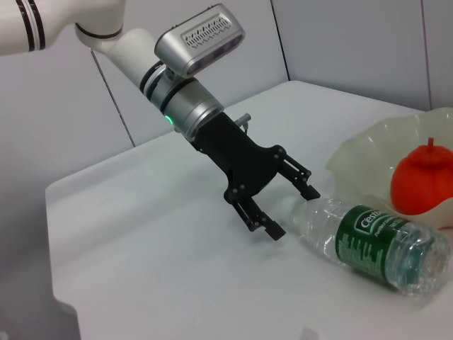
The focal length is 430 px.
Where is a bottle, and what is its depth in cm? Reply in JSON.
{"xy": [400, 251], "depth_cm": 35.5}
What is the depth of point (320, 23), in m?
0.84
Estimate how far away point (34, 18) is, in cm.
39.1
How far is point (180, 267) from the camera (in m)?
0.51
